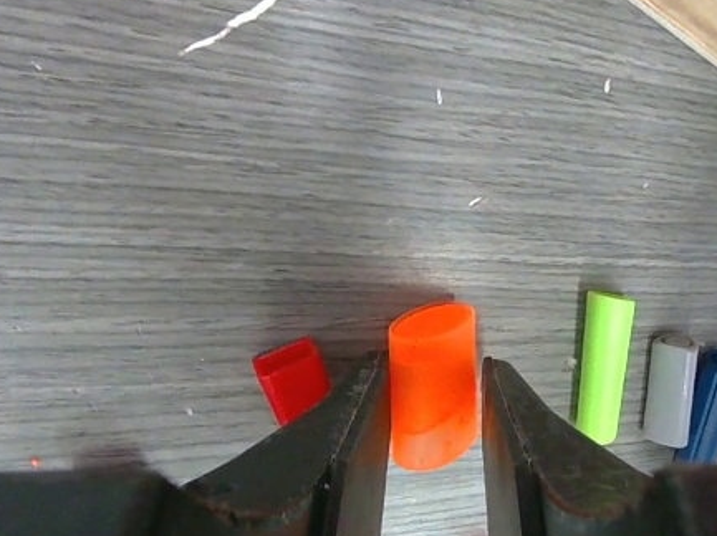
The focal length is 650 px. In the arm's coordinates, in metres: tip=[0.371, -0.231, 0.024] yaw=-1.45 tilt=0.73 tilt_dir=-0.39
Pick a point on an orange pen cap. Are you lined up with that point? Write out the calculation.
Orange pen cap: at (433, 338)
Going straight down, the gripper lands at: (433, 368)
Gap right in the picture ≈ -0.003 m
Gap up in the picture ≈ 0.010 m
Picture right, in the arm's axes = (cos(yaw), sin(yaw)) = (cos(-1.45), sin(-1.45)) = (0.121, -0.993)
Picture up, in the arm's axes = (-sin(yaw), cos(yaw)) = (0.993, 0.121)
Move = gap right · picture right + gap up · picture up = -0.003 · (0.121, -0.993) + 0.010 · (0.993, 0.121) = (0.010, 0.004) m
New position = tip + move = (0.371, -0.231) + (0.010, 0.004) = (0.381, -0.227) m
Length of the move = √(0.010² + 0.004²) = 0.011 m
Lined up (within 0.02 m)? 0.011 < 0.02, so yes
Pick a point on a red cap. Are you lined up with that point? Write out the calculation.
Red cap: at (293, 376)
Going straight down, the gripper lands at: (433, 368)
Gap right in the picture ≈ -0.032 m
Gap up in the picture ≈ 0.004 m
Picture right, in the arm's axes = (cos(yaw), sin(yaw)) = (cos(-1.45), sin(-1.45)) = (0.121, -0.993)
Picture up, in the arm's axes = (-sin(yaw), cos(yaw)) = (0.993, 0.121)
Move = gap right · picture right + gap up · picture up = -0.032 · (0.121, -0.993) + 0.004 · (0.993, 0.121) = (0.000, 0.032) m
New position = tip + move = (0.371, -0.231) + (0.000, 0.032) = (0.371, -0.199) m
Length of the move = √(0.000² + 0.032²) = 0.032 m
Lined up (within 0.02 m)? 0.032 ≥ 0.02, so no
